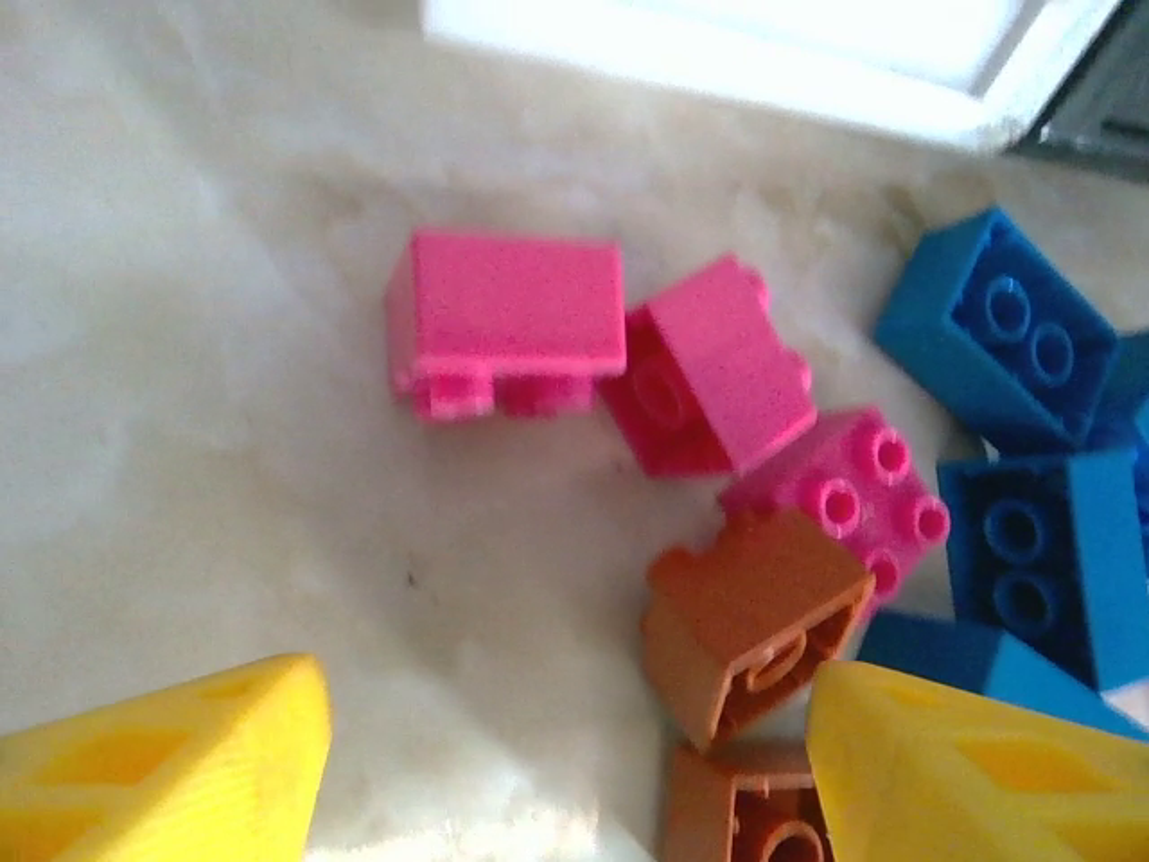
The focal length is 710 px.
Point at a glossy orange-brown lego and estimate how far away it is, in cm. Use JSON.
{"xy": [744, 618], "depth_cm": 10.9}
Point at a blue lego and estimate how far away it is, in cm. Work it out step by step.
Location: (982, 322)
Opposite edges: (914, 252), (1089, 427)
Span in pixels = sqrt((1089 - 914)^2 + (427 - 252)^2) = 247 px
Real span: about 5.4 cm
Distance from the camera = focal length * real span / span in pixels = 710 * 5.4 / 247 = 15.5 cm
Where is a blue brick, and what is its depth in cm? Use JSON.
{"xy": [1047, 561], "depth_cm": 15.0}
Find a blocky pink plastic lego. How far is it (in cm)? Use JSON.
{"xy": [505, 324], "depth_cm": 10.0}
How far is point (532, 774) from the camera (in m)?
0.128
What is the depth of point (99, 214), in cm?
11.0
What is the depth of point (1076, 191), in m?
0.195
